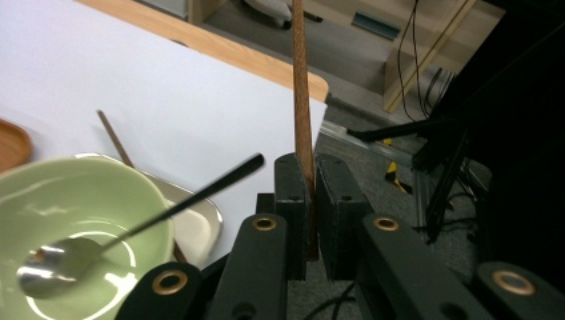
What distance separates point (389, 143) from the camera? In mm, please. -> 1386 millimeters
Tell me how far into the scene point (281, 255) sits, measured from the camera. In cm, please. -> 6.1 centimeters
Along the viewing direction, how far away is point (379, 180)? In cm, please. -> 123.0 centimeters
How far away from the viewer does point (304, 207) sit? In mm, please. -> 78 millimeters
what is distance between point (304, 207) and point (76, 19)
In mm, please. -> 474 millimeters
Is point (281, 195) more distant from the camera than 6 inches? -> no
